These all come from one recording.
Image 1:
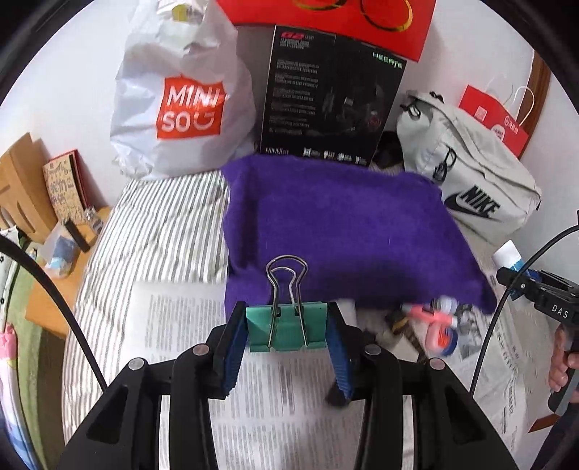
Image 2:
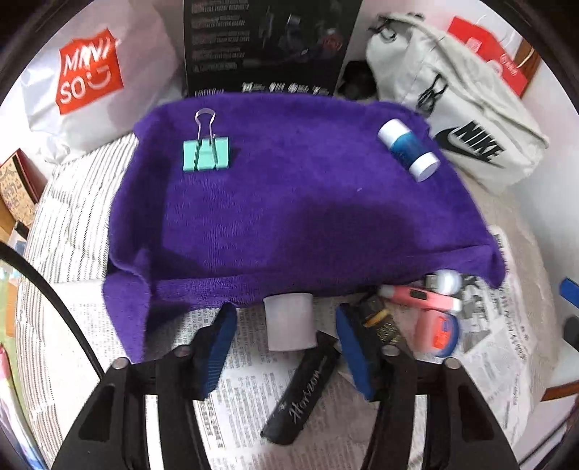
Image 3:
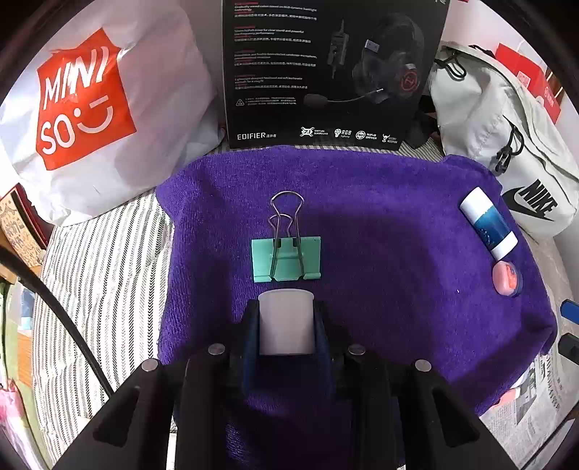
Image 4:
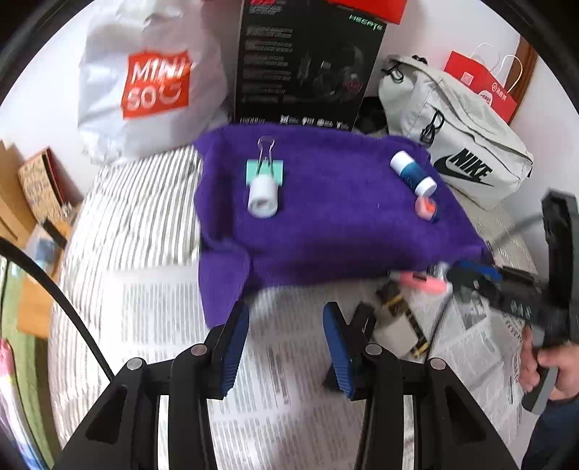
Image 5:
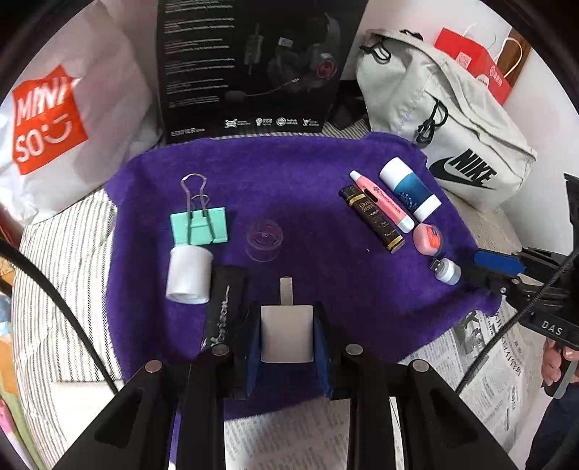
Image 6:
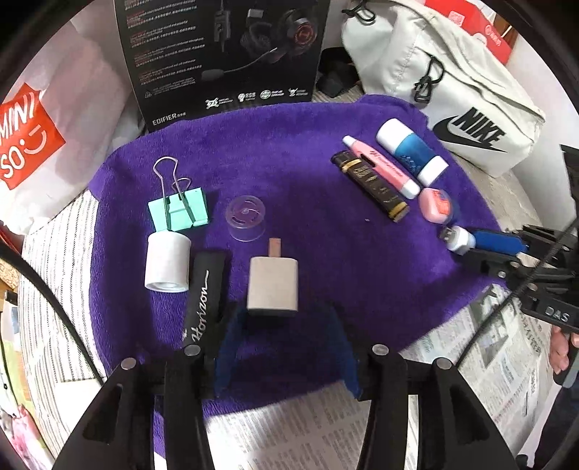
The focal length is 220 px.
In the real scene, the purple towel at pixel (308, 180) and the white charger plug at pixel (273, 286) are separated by 102 mm, point to point.
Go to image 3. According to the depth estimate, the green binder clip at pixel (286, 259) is 131 mm from the camera.
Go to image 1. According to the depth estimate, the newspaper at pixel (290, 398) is 157 mm from the camera.
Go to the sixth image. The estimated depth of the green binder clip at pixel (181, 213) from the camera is 143 mm.
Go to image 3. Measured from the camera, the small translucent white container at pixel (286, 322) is 100 mm away.
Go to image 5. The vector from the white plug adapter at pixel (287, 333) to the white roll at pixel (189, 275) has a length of 67 mm.
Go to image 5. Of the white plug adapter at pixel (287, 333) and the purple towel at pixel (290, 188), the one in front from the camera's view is the white plug adapter.
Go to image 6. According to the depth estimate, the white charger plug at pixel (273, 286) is 113 mm from the camera.
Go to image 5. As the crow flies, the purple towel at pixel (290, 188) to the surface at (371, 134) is 150 mm.
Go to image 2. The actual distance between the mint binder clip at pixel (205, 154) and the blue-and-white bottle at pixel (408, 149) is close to 208 mm.
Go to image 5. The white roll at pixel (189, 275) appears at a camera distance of 124 mm.
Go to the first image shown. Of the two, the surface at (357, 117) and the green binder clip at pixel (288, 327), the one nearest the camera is the green binder clip at pixel (288, 327).
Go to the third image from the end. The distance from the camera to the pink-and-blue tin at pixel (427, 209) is 245 mm.
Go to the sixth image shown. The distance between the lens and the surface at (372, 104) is 197 mm.
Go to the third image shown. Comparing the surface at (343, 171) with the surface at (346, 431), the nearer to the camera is the surface at (346, 431).
